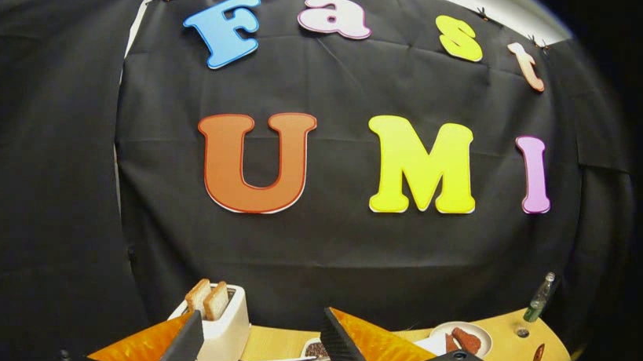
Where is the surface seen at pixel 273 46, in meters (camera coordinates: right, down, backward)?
(-0.115, -0.451, -0.629)

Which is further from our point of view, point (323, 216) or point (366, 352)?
point (323, 216)

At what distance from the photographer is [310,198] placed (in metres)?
0.646

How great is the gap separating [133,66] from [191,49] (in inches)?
7.91

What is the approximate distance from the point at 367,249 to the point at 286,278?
0.237 metres

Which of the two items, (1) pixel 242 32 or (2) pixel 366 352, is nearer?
(2) pixel 366 352

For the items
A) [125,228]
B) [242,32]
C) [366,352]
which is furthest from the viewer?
[242,32]

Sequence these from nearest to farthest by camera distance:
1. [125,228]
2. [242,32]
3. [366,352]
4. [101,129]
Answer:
[366,352] < [101,129] < [125,228] < [242,32]

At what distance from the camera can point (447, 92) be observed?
66.6 cm

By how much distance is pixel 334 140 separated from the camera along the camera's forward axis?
65.7cm

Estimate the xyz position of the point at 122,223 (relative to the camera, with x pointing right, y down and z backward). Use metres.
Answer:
(-0.579, 0.127, -0.552)

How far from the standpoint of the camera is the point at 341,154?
0.658 meters

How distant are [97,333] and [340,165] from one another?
896mm

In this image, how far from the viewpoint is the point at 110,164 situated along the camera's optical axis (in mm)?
500

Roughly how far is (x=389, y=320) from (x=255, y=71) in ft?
3.007

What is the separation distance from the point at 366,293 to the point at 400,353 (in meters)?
0.624

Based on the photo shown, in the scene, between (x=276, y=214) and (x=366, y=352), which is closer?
(x=366, y=352)

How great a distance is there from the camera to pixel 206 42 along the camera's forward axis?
23.48 inches

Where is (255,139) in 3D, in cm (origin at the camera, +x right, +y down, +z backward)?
(-16.8, -12.5, -63.2)

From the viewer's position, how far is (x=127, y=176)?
55.0 centimetres

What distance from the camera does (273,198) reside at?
2.077 ft

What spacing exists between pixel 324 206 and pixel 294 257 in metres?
0.171

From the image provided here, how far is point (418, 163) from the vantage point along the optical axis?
26.30 inches
